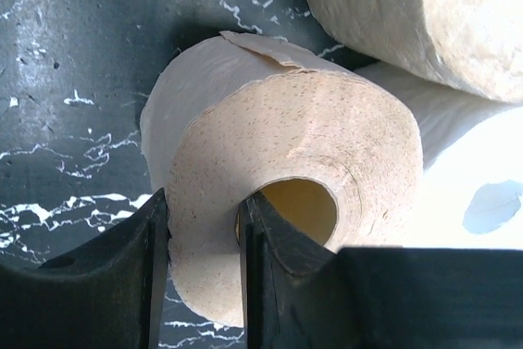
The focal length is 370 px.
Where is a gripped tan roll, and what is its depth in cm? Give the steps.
Location: (248, 114)
Edges: (170, 211), (391, 95)
Apparent size = √((391 - 170)² + (211 - 95)²) = 250 px
Actual size ≈ 8.5 cm
Distance from the camera = focal length · actual size / apparent size = 370 · 8.5 / 250 = 12.6 cm
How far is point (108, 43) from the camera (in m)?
0.199
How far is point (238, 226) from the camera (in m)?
0.134
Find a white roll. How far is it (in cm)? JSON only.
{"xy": [468, 204], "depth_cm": 17.1}
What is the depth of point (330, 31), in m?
0.212
